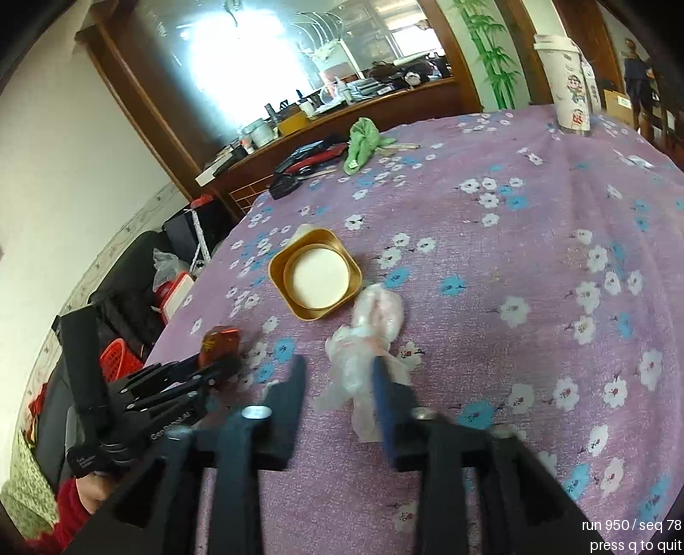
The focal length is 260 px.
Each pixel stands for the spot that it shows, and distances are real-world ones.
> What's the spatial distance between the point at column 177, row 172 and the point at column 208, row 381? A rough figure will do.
154 centimeters.
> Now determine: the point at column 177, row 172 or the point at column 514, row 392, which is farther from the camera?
The point at column 177, row 172.
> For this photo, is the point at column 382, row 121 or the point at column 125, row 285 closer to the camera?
The point at column 382, row 121.
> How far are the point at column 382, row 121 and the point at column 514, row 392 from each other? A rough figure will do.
77 centimeters.
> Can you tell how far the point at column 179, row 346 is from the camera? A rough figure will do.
33 centimeters.
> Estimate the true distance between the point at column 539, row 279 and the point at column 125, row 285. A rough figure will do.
150 centimeters.
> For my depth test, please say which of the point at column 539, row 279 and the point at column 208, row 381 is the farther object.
The point at column 208, row 381.
